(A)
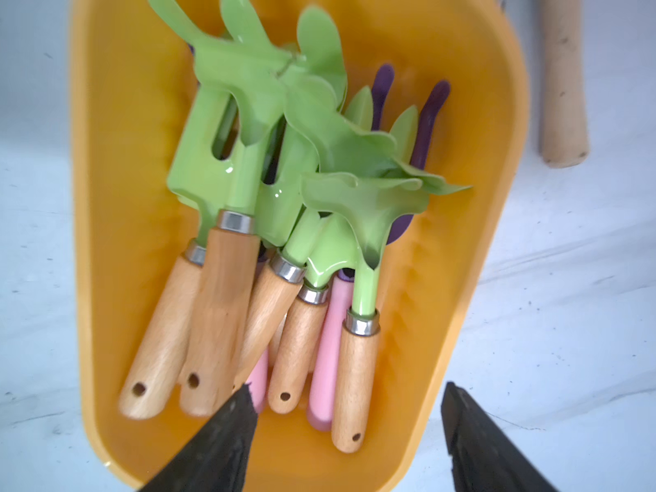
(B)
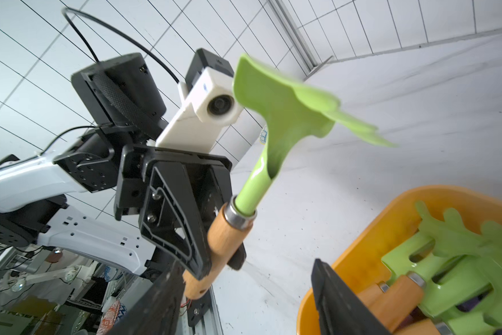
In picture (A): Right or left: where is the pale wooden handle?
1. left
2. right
2
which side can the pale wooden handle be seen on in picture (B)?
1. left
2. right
2
